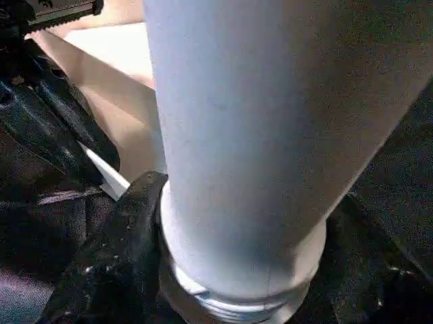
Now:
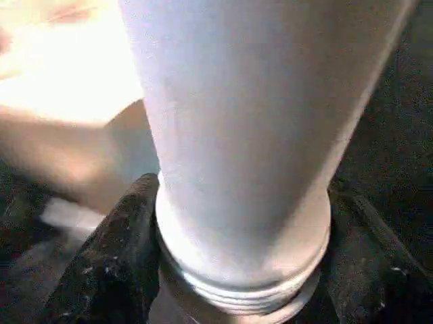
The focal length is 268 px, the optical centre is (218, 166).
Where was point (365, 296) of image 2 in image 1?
on the gripper
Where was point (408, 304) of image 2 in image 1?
on the gripper
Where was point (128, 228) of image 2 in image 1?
on the gripper
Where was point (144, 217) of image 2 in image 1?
on the gripper
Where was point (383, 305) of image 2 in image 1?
on the gripper
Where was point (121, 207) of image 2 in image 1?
on the gripper
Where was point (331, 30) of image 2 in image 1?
on the gripper
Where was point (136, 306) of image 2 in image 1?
on the gripper
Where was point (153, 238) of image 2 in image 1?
on the gripper
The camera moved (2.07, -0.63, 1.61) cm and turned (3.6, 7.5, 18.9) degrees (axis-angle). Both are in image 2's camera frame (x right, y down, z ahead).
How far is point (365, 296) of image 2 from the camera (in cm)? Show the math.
Match in image 1: it moves with the camera, so can't triangulate
Estimated depth ≈ 6.6 cm
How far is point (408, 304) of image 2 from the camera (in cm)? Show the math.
Match in image 1: it moves with the camera, so can't triangulate
Estimated depth ≈ 5.7 cm
